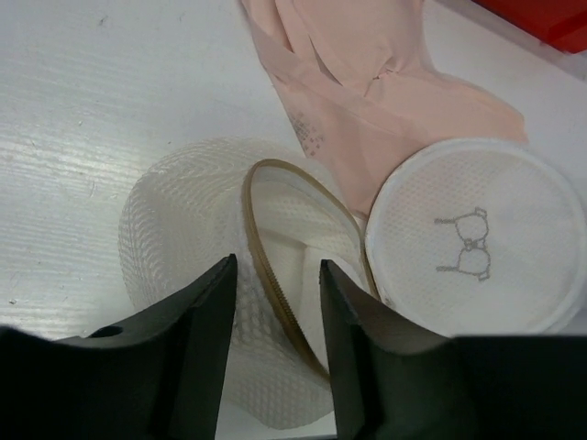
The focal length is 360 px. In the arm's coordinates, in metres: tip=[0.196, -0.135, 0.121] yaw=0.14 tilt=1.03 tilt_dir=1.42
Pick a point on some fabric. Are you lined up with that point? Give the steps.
Fabric: at (368, 101)
Going straight down, the gripper lands at: (215, 259)
Error right in the picture ≈ 0.127 m
Error up in the picture ≈ 0.136 m
Picture right, in the arm's axes = (cos(yaw), sin(yaw)) = (cos(0.14), sin(0.14)) = (0.990, 0.140)
Picture up, in the arm's axes = (-sin(yaw), cos(yaw)) = (-0.140, 0.990)
Move = error right * picture right + error up * picture up = 0.127 * (0.990, 0.140) + 0.136 * (-0.140, 0.990) = (0.107, 0.152) m
New position = tip + move = (0.196, -0.135) + (0.107, 0.152) = (0.303, 0.017) m
Length of the move = sqrt(0.107^2 + 0.152^2) = 0.186 m
Lined up (within 0.02 m)? 0.186 >= 0.02, so no
